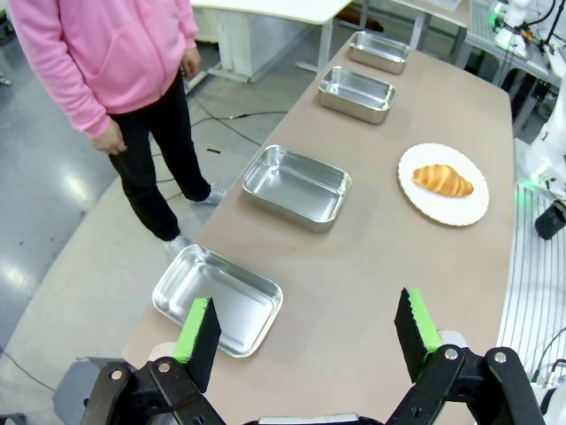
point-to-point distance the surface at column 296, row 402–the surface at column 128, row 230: 149.4 centimetres
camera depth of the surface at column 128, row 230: 163.2 centimetres
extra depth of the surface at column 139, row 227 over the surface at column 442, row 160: 96.2 centimetres
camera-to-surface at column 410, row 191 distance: 62.7 centimetres
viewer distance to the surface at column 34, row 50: 48.9 centimetres
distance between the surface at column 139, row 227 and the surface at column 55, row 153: 109.5 centimetres
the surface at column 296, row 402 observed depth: 43.6 centimetres
